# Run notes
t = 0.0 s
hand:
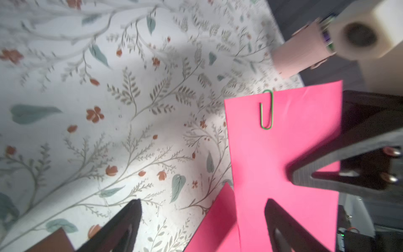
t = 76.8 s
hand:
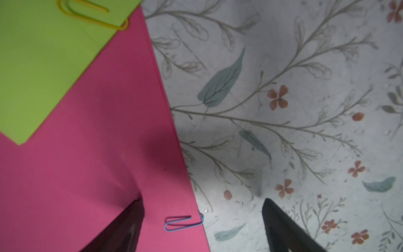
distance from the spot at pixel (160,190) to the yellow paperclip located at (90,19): 9.4 cm
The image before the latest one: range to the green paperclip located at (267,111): 11.0 cm
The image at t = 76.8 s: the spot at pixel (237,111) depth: 8.4 cm
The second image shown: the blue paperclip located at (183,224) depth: 10.1 cm
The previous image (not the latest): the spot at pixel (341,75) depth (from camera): 48.3 cm
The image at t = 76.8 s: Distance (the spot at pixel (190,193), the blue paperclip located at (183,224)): 2.4 cm
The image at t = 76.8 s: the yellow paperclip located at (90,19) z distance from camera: 6.6 cm
